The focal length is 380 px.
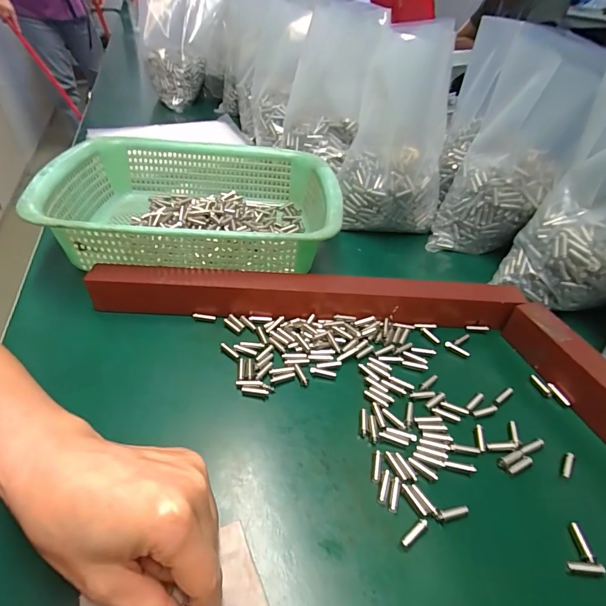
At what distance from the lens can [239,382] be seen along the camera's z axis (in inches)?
11.97

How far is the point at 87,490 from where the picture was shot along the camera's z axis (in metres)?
0.168

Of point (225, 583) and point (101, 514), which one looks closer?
point (101, 514)

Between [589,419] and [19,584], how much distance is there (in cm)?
39.0

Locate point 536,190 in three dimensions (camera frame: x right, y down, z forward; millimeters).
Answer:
(254, -123, 415)

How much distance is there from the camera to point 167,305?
355mm

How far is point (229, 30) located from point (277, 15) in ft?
0.603

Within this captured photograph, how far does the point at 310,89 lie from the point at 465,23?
3.630 feet

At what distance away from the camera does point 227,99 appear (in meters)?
0.814

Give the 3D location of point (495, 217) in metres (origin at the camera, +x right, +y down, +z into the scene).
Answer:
(0.217, -0.097, 0.429)

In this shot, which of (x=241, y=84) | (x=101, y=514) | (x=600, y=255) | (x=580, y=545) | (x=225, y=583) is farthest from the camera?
(x=241, y=84)

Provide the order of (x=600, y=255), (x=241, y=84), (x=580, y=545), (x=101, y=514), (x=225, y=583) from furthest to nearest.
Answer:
(x=241, y=84) → (x=600, y=255) → (x=580, y=545) → (x=225, y=583) → (x=101, y=514)

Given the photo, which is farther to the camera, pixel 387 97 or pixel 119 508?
pixel 387 97

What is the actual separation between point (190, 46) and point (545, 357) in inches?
35.44

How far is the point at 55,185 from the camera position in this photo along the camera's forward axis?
37.5cm

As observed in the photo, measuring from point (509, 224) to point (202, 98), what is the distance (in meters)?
0.783

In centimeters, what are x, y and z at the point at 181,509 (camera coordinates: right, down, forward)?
(-5.3, 9.0, 16.6)

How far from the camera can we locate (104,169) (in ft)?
1.529

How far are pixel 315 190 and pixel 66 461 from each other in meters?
0.391

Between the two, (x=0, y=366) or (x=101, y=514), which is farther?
(x=0, y=366)

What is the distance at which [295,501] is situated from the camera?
0.242 m

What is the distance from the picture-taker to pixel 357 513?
24.1 cm

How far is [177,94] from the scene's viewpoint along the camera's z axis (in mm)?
818
